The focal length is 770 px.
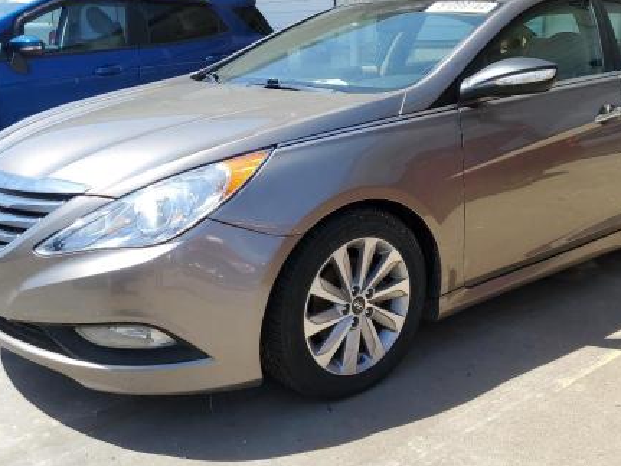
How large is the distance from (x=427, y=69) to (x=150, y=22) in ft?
13.0

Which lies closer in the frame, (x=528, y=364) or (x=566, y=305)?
(x=528, y=364)

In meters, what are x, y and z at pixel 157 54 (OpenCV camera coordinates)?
(-1.26, -1.47, 6.38)

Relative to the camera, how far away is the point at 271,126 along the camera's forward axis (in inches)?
105

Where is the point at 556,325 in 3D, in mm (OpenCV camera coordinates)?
(1130, 424, 3458)

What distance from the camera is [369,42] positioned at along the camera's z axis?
346 cm

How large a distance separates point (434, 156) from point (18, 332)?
1597 millimetres

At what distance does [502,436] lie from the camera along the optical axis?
257cm

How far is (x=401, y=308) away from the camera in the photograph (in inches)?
113

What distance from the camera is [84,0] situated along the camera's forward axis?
6.10 meters

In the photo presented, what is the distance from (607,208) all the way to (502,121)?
0.89m

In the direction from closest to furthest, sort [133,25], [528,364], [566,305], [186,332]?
[186,332] < [528,364] < [566,305] < [133,25]

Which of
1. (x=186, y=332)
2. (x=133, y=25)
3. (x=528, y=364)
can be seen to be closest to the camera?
(x=186, y=332)

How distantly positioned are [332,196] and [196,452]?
0.95 meters

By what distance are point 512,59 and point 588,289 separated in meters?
1.48

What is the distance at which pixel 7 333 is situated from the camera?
2719mm

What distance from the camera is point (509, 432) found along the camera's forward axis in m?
2.59

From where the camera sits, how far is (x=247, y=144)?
8.39 feet

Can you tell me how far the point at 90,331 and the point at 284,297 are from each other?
623mm

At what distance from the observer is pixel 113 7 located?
247 inches

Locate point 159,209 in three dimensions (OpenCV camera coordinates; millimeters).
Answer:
(-470, -73, 2427)

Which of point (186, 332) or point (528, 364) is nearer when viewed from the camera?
point (186, 332)

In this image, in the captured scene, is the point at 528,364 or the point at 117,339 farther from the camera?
the point at 528,364
